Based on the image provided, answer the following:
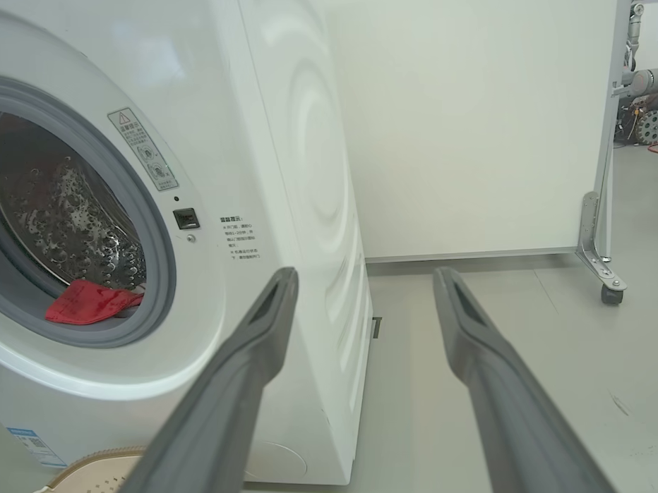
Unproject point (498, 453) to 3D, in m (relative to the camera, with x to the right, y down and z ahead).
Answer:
(0.031, 0.038, 0.058)

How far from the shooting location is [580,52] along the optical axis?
71.5 cm

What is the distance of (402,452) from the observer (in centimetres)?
55.3

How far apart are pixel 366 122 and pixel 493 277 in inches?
22.24

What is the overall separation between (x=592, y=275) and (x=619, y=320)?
0.201 metres

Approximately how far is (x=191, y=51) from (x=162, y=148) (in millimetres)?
90

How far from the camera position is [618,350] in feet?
2.133

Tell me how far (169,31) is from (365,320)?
62.4 cm

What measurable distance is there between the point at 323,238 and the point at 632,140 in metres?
2.659

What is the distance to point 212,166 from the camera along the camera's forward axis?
1.030ft

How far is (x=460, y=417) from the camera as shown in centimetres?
59.1

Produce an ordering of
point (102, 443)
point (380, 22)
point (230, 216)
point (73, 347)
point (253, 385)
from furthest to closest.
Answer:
point (380, 22) > point (102, 443) > point (73, 347) > point (230, 216) > point (253, 385)

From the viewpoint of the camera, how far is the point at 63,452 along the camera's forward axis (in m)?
0.573

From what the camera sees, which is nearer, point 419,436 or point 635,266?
point 419,436

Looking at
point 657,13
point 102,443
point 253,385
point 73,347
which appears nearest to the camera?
point 253,385

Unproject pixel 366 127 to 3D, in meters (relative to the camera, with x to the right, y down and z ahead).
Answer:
(0.090, -0.290, 0.865)

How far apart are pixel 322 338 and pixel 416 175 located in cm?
59.0

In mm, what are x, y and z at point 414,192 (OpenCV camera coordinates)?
(221, -140, 910)

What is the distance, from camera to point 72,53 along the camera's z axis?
0.303 m

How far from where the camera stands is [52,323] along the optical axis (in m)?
0.479

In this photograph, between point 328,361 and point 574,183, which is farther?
point 574,183

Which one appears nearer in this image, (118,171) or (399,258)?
(118,171)

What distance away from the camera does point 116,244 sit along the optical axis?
0.708 meters
